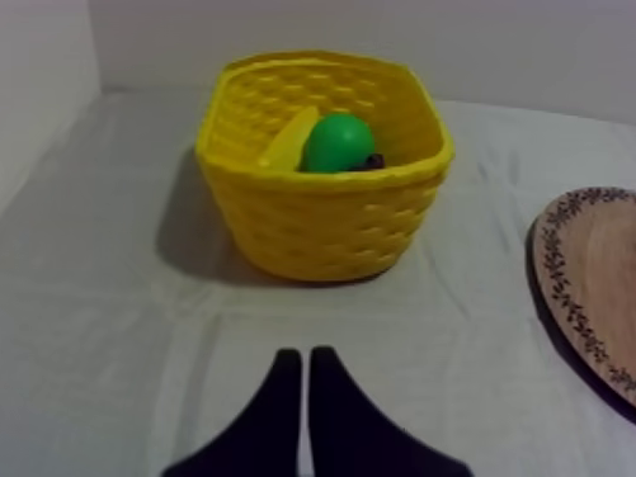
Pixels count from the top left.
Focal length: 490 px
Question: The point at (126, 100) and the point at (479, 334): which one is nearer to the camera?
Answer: The point at (479, 334).

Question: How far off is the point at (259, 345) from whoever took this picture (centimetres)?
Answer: About 33.9 cm.

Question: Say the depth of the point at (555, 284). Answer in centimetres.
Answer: About 37.6 cm.

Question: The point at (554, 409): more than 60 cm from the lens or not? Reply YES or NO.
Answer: NO.

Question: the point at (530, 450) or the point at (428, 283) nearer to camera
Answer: The point at (530, 450).

